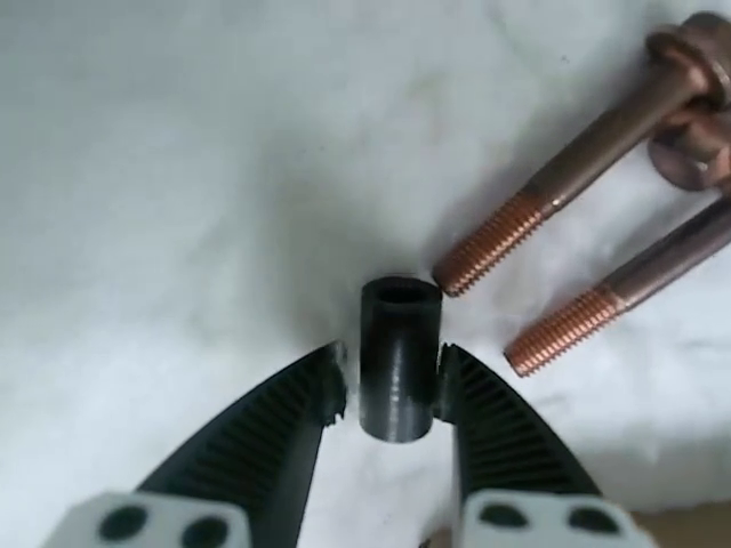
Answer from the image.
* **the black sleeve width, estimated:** 1.7 centimeters
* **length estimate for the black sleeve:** 3.8 centimeters
